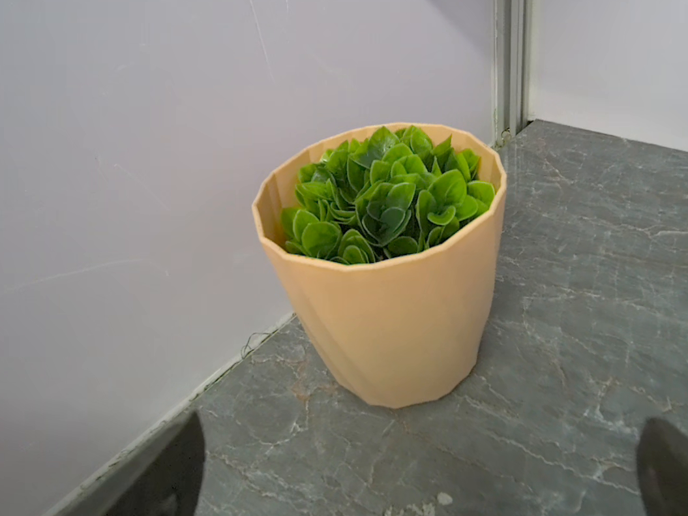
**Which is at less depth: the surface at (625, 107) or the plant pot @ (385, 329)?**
It looks like the plant pot @ (385, 329) is nearer.

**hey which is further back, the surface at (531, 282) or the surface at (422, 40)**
The surface at (422, 40) is the more distant one.

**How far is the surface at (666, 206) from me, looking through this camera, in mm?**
It's about 351 mm away.

